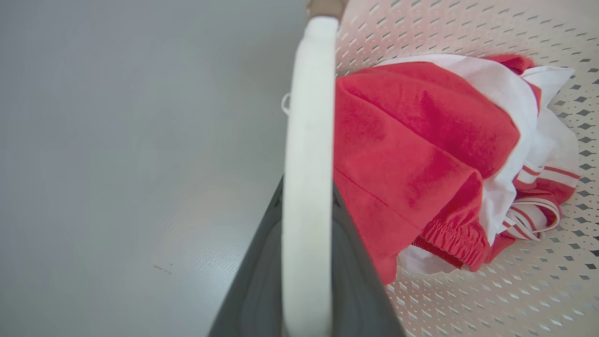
Q1. I'd like to know the distance between pixel x=113, y=225 and the clothing @ x=412, y=155. Give it in m. Digits only.
A1. 0.23

Q2. Tell me how far into the scene pixel x=373, y=215 sits, measured from the camera. Give it in m. Digits only.
A2. 0.12

Q3. What's the as-the-crow-flies distance from pixel x=241, y=185 to pixel x=373, y=215 in m? Digits only.
A3. 0.12

Q4. depth from camera for the clothing @ x=412, y=155
Give it in m. Digits only.
A4. 0.13

Q5. Estimate how far from the lens pixel x=113, y=225 is. Give it in m. Digits only.
A5. 0.18

Q6. What is the depth value of pixel x=136, y=68 in m? Digits only.
A6. 0.17

